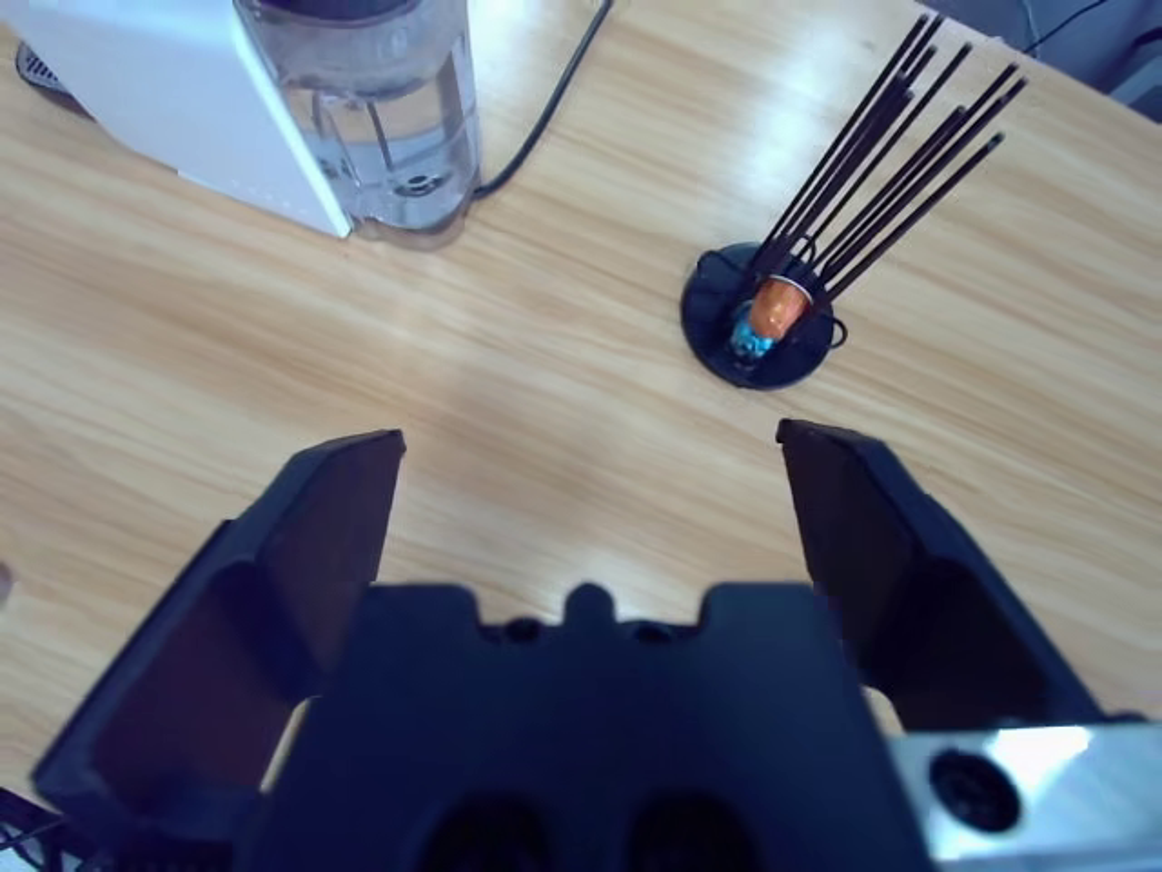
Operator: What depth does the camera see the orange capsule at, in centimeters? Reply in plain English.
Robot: Somewhere near 30.8 centimeters.
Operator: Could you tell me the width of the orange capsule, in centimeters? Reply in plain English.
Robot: I'd put it at 2.6 centimeters.
